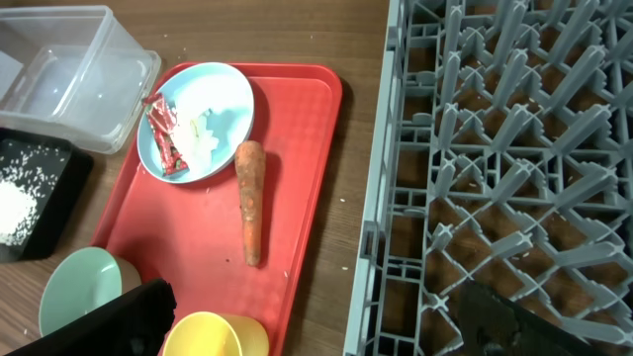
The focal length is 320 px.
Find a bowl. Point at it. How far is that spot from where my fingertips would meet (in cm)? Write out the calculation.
Where the fingertips would meet: at (312, 295), depth ≈ 9.5 cm
Bowl: at (93, 277), depth ≈ 41.2 cm
Ahead = object depth − fingertip depth = 41.2 − 9.5 = 31.7 cm
Right of the fingertips ≈ -28.5 cm
Down from the fingertips ≈ 9.5 cm
Straight-line distance = √(ahead² + right² + down²) = √(31.7² + (-28.5)² + 9.5²) = 43.7 cm
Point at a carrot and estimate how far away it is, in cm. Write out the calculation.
Pixel: (249, 153)
Edge pixels: (250, 140), (250, 265)
Size in pixels = 265 − 140 = 125 px
True size ≈ 14.3 cm
Distance from the camera = focal length × true size / size in pixels = 320 × 14.3 / 125 = 36.6 cm
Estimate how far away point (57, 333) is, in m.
0.06
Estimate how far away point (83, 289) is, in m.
0.41
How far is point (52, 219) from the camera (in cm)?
45.2
